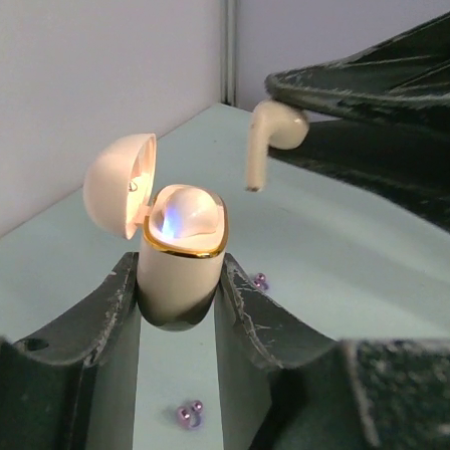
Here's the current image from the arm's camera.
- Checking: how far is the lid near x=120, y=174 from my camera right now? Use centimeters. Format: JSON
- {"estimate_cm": 10.7}
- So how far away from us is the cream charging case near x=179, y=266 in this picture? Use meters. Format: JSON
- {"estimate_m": 0.106}
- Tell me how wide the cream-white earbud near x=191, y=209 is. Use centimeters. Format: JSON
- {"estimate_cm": 1.5}
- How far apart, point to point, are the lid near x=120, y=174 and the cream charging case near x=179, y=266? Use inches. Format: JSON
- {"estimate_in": 1.1}
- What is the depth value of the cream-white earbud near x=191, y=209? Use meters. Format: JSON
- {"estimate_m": 0.111}
